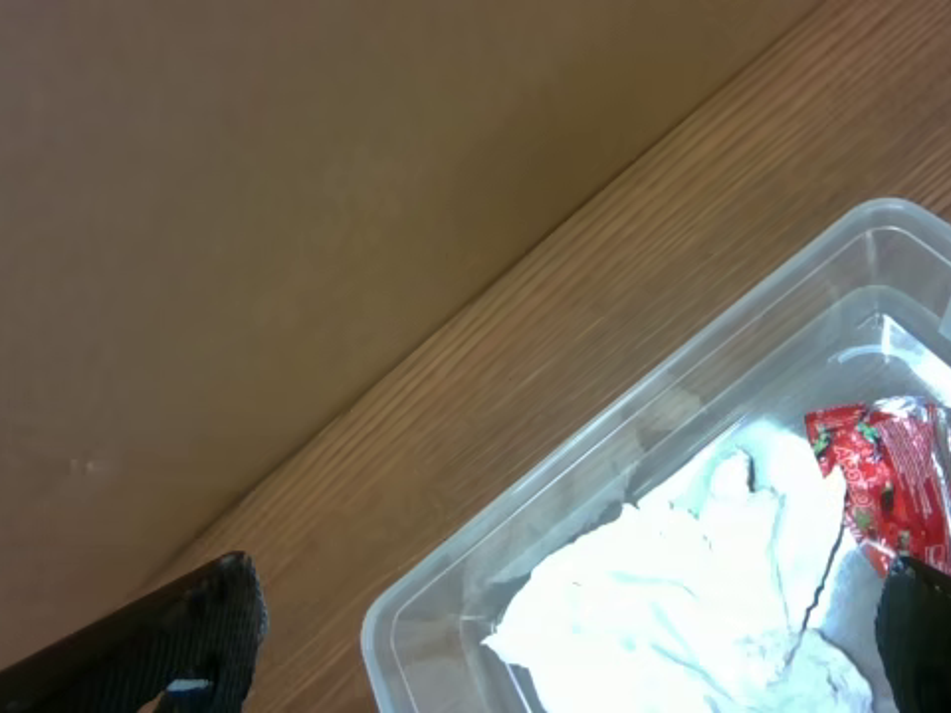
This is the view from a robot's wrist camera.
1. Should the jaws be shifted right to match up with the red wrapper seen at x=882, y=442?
yes
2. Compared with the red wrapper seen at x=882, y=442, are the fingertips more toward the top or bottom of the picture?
bottom
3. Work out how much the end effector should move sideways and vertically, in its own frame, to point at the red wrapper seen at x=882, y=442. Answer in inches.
5.9 in right / 3.8 in down
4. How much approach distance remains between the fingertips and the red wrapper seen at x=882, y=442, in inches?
roughly 7.6 in
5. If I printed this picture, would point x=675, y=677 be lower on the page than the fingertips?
yes
